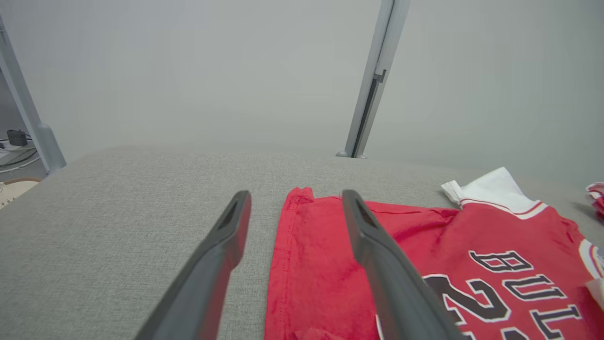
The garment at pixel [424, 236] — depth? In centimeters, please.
26.2
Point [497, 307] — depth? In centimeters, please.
20.1
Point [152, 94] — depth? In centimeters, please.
65.4
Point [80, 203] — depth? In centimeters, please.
25.9
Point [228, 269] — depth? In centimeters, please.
7.5
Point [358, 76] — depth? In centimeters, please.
66.0
